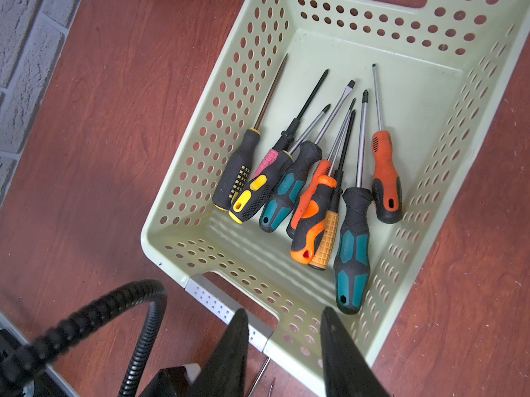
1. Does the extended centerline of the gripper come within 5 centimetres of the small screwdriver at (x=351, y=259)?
No
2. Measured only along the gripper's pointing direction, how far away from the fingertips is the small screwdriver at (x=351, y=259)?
9.4 centimetres
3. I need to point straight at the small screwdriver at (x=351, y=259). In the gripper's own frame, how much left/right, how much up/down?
Right 5.5 centimetres, down 5.0 centimetres
